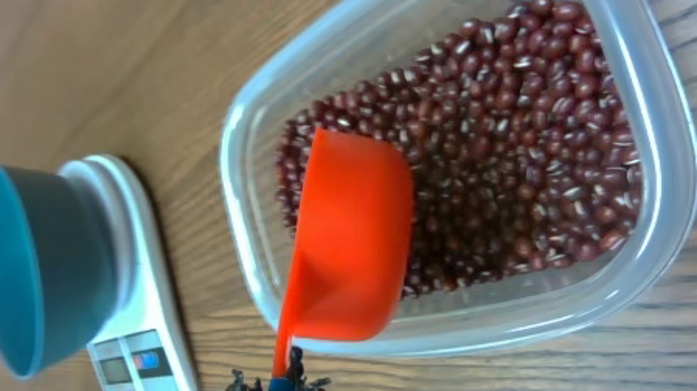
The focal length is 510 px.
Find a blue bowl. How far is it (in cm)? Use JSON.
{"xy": [39, 228], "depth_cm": 33.4}
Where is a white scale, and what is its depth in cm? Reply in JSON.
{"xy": [138, 352], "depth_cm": 41.9}
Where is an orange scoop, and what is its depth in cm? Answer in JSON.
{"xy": [356, 200], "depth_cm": 13.4}
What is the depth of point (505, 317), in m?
0.14
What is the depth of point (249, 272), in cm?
21.8
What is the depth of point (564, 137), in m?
0.16
